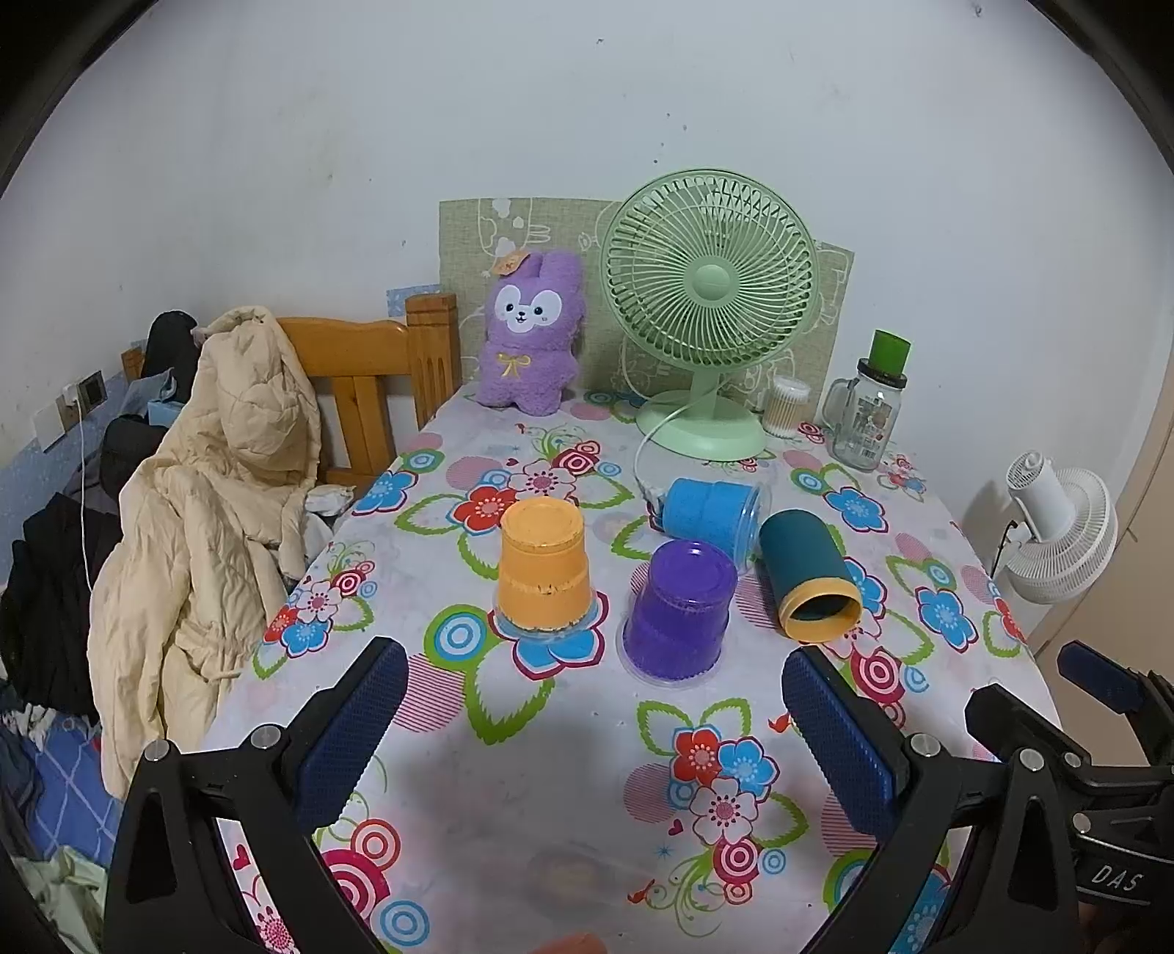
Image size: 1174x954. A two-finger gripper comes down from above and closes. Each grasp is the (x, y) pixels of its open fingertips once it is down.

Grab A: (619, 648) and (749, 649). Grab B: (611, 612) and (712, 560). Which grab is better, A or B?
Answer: B

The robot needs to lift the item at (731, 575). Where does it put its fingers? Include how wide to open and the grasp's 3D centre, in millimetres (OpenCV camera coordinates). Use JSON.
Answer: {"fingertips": [[625, 586], [743, 621]], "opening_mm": 76, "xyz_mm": [56, 56, 268]}

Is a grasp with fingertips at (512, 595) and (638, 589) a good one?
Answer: No

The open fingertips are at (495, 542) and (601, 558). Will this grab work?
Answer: Yes

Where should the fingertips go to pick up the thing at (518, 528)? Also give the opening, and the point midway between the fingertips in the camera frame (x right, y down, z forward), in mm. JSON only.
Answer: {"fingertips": [[485, 561], [602, 560]], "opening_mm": 79, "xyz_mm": [-32, 33, 299]}

